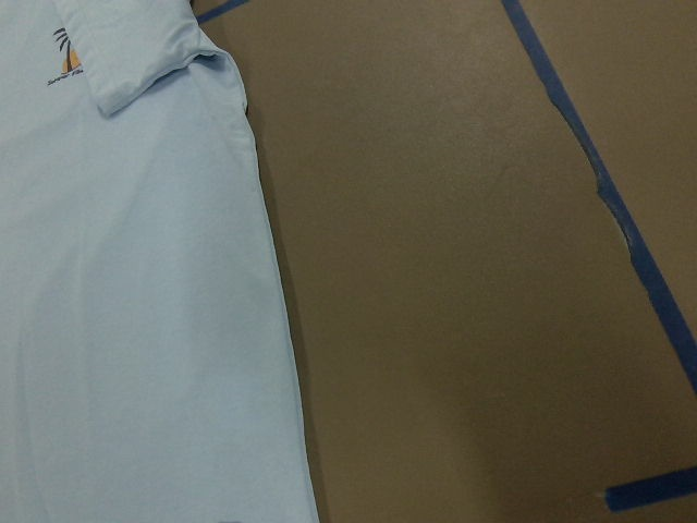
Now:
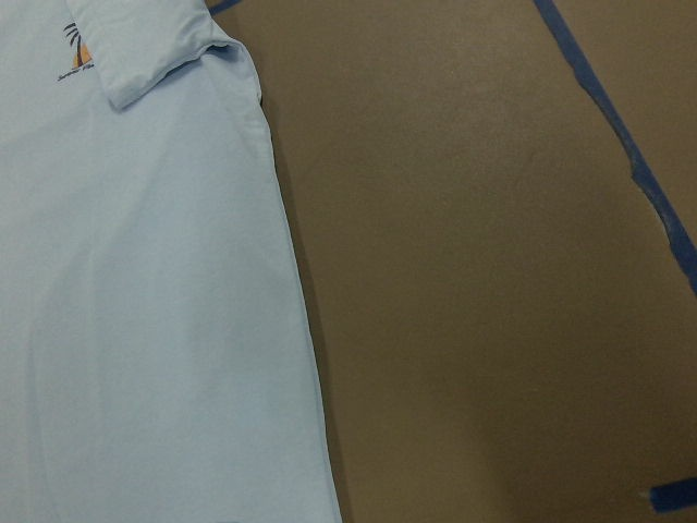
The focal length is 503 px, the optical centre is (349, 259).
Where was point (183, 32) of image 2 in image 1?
[171, 40]
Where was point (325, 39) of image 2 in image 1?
[309, 51]
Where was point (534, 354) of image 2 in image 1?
[501, 361]
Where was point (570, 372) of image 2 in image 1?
[535, 378]
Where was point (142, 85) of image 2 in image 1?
[130, 92]
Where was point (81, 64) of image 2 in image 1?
[70, 70]
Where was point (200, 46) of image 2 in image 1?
[188, 55]
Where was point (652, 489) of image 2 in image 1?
[607, 490]
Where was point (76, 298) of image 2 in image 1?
[65, 300]
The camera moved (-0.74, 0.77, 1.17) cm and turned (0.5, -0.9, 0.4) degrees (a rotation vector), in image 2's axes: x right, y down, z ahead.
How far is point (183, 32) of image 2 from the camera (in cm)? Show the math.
Match in image 1: (171, 40)
Lens distortion: small
Without the rotation = (171, 40) rotated by (-0.5, 0.9, -0.4) degrees = (179, 48)
Shift in y = 48 - 32 = 16 px
Pixels from centre = 48 - 259 = -211 px
Depth = (focal length * move down - pixels from centre * move ahead) / shift = (503 * 0.77 - (-211) * 1.17) / 16 = (387.31 - (-246.87)) / 16 = 634.18 / 16 = 39.6 cm
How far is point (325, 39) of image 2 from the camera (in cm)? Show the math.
Match in image 1: (309, 51)
Lens distortion: small
Without the rotation = (309, 51) rotated by (-0.5, 0.9, -0.4) degrees = (316, 57)
Shift in y = 57 - 39 = 18 px
Pixels from centre = 57 - 259 = -202 px
Depth = (focal length * move down - pixels from centre * move ahead) / shift = (503 * 0.77 - (-202) * 1.17) / 18 = (387.31 - (-236.34)) / 18 = 623.65 / 18 = 34.6 cm
